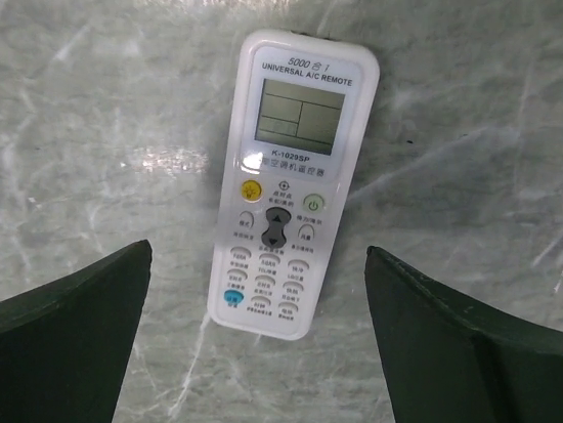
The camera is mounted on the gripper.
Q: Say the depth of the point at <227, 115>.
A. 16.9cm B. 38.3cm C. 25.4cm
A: A
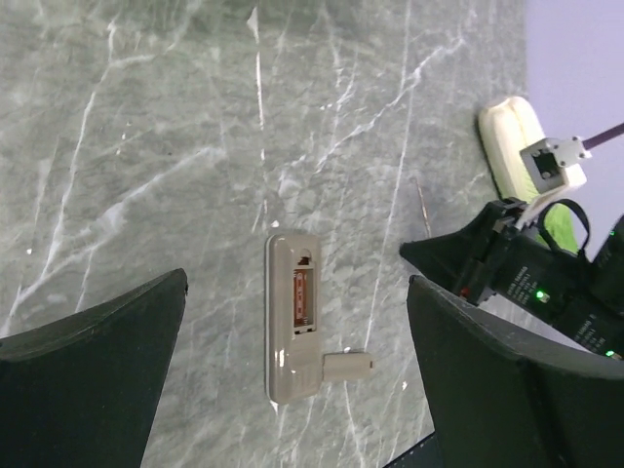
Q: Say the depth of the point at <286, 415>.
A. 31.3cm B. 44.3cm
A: A
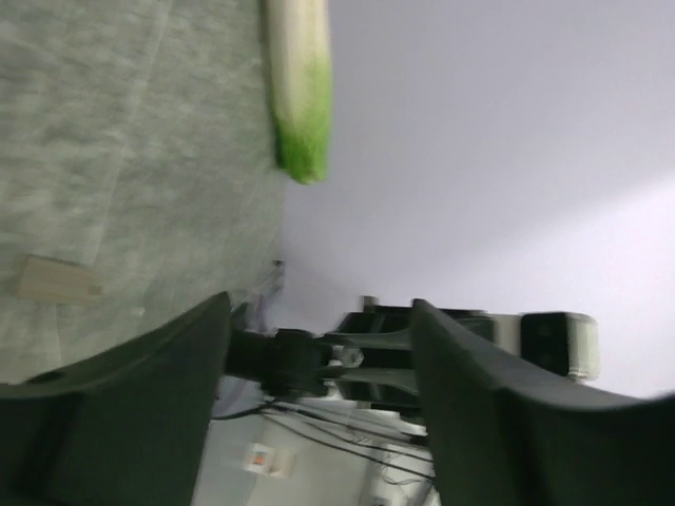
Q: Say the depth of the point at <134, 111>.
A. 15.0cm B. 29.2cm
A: B
